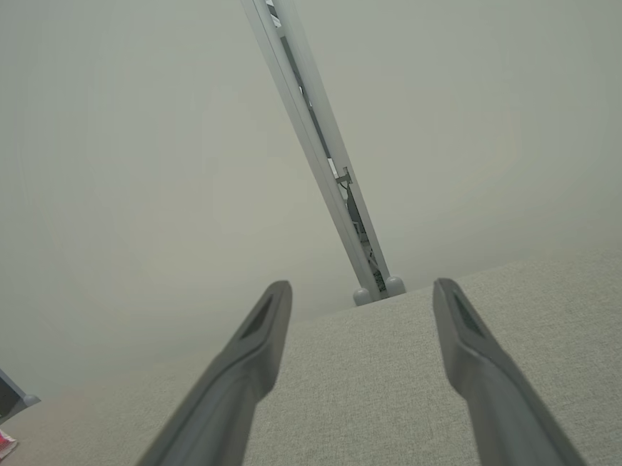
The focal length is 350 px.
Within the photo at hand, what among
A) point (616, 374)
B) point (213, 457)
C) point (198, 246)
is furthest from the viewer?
point (198, 246)

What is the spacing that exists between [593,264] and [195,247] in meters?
0.711

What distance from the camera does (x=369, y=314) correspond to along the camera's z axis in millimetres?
458

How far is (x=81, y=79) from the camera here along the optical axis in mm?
691

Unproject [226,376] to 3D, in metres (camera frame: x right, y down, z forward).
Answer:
(-0.017, 0.030, 0.074)

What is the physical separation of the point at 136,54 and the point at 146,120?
10.9 cm

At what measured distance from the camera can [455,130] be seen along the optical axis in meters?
0.634

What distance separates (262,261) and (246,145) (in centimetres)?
24.3

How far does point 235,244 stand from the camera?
0.776 metres

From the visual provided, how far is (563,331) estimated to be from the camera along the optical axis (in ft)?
0.944

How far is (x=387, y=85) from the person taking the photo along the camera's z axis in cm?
62.8

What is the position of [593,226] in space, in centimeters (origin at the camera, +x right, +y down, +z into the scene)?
(58.3, -1.6, 65.4)

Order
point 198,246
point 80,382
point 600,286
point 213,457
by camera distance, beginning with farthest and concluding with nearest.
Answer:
point 80,382, point 198,246, point 600,286, point 213,457

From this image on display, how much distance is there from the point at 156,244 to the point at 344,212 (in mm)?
407

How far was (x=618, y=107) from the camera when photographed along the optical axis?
57.1cm

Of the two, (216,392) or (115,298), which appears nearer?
(216,392)

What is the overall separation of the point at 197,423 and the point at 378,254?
71.6 cm

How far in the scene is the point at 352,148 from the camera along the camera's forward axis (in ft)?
2.230

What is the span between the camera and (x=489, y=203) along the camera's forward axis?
2.207 ft

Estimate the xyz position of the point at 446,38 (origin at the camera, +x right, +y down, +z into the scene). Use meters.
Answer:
(0.226, -0.327, 0.584)

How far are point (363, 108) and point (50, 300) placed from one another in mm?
833

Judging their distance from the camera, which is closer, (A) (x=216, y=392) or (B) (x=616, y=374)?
(A) (x=216, y=392)

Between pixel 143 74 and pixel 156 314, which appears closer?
pixel 143 74
